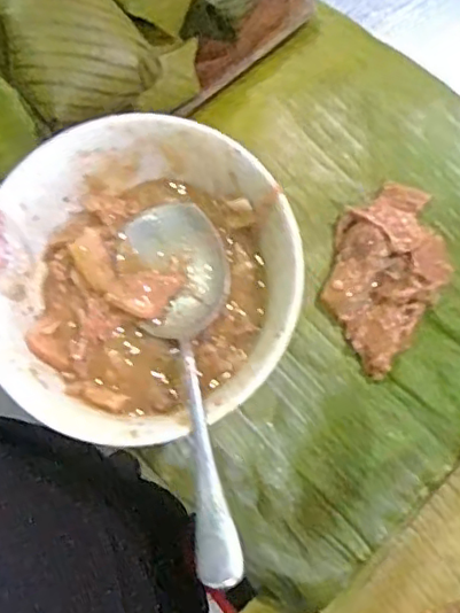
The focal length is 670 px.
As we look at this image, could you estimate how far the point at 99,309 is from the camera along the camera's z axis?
370 mm

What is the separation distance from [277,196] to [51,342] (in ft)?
0.491

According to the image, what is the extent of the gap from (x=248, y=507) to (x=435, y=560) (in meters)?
0.132

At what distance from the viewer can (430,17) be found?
55.1cm

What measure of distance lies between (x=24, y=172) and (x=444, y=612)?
385 mm

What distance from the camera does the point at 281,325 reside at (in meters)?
0.330

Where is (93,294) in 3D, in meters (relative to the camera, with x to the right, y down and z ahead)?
(-0.078, -0.006, 0.381)

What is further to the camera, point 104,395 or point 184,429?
point 104,395

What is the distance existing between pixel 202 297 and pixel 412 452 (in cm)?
19.2

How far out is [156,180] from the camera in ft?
1.290

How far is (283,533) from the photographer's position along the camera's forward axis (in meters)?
0.440

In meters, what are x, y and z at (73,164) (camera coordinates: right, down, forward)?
(-0.088, -0.077, 0.378)

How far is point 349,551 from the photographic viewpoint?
43.3 cm

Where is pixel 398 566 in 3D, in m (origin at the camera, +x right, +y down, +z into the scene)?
(0.115, 0.179, 0.449)

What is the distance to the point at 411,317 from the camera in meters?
0.479

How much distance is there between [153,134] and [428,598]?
1.140ft

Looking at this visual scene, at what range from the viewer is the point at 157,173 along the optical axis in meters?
0.390

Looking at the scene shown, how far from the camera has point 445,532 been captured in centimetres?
44.9

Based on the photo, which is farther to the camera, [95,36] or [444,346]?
[444,346]

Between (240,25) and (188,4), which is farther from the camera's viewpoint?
(240,25)

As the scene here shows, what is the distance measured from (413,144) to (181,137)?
204mm

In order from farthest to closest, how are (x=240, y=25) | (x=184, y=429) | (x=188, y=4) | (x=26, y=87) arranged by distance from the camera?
(x=240, y=25)
(x=188, y=4)
(x=26, y=87)
(x=184, y=429)

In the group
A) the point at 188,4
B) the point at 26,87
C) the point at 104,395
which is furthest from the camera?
the point at 188,4
